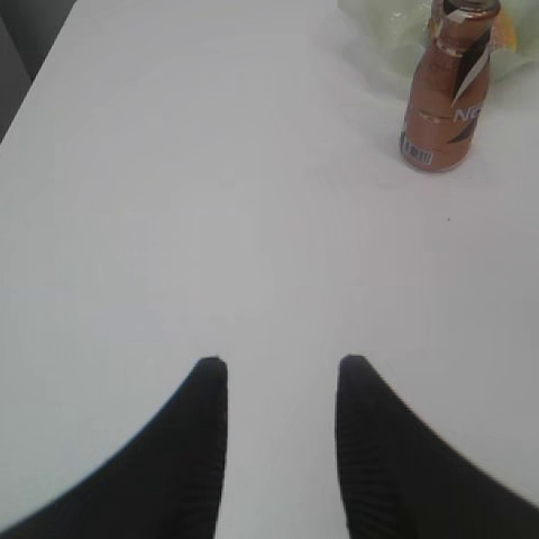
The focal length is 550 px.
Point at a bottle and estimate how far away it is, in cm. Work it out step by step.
Position in the image: (451, 81)
Endpoints: (414, 75), (487, 91)
Size in pixels = √((487 − 414)² + (91 − 75)²) = 75 px
True size ≈ 5.5 cm
Depth = focal length × true size ÷ size in pixels = 550 × 5.5 ÷ 75 = 40.3 cm
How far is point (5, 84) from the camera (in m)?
0.879
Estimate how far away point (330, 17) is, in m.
0.636
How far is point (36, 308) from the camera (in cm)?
41.9
